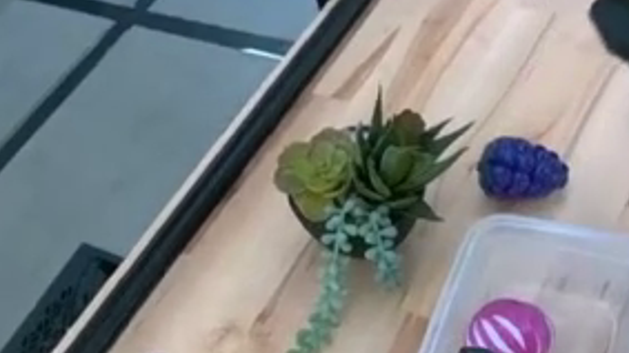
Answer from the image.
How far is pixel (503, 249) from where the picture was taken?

approx. 50.3 cm

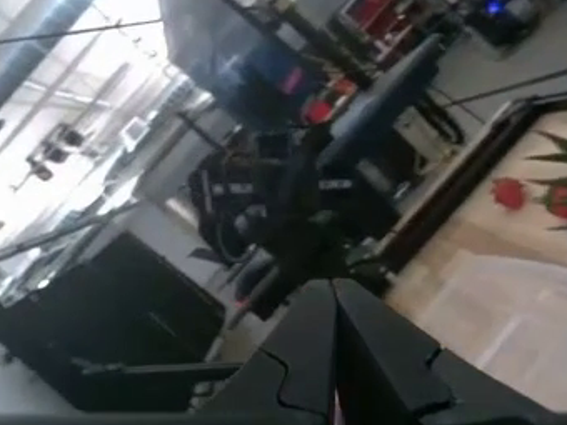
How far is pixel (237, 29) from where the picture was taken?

approx. 108.1 cm

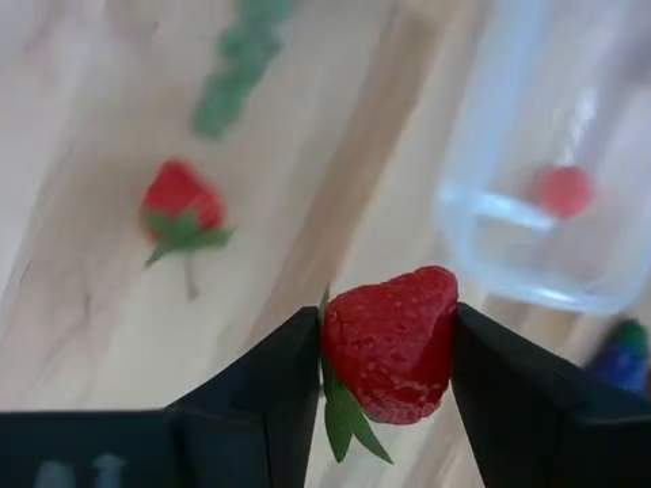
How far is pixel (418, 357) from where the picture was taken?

approx. 8.8 cm

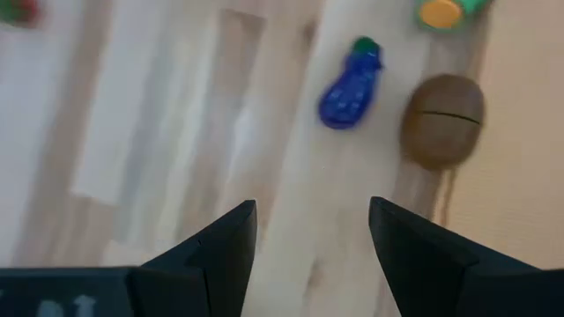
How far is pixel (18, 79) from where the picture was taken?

approx. 25.1 cm

